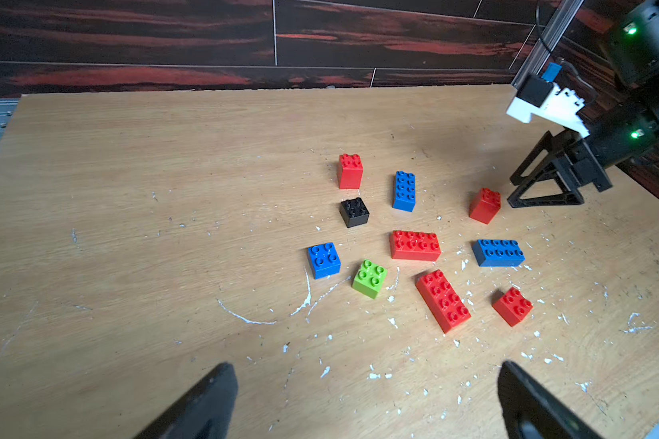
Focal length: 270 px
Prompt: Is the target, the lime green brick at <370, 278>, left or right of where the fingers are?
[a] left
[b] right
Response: b

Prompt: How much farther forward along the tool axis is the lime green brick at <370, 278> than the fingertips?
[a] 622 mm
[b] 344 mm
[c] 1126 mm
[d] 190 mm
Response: d

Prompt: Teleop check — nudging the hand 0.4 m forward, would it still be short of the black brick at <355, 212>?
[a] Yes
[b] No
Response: b

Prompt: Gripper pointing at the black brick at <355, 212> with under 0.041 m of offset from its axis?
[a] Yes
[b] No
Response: b

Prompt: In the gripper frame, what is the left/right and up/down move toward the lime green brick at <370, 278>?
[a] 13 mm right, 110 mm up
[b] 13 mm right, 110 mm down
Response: b

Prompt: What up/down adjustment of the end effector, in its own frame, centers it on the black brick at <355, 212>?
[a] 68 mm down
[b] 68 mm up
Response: a

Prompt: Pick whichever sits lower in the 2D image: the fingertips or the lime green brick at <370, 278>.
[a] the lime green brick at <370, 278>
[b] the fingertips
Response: b

